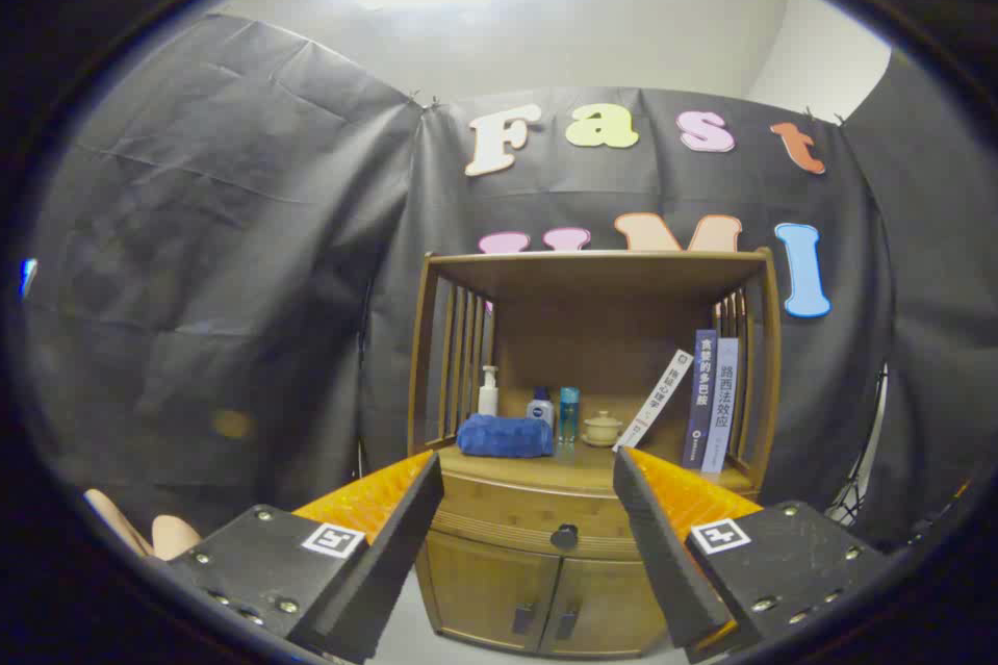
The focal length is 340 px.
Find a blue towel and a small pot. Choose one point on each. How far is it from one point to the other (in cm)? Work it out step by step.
Blue towel: at (494, 437), depth ~ 56.1 cm
Small pot: at (600, 434), depth ~ 65.7 cm
Offset in the image plane ~ 20.9 cm
Depth offset = 65.7 - 56.1 = 9.6 cm
Total distance = sqrt(offset in the image plane**2 + depth offset**2) = sqrt(20.9**2 + 9.6**2) = 23.0 cm
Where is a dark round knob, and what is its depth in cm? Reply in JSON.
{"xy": [568, 536], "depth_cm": 38.6}
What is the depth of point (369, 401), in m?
0.84
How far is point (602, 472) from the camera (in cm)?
50.1
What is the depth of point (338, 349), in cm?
79.8
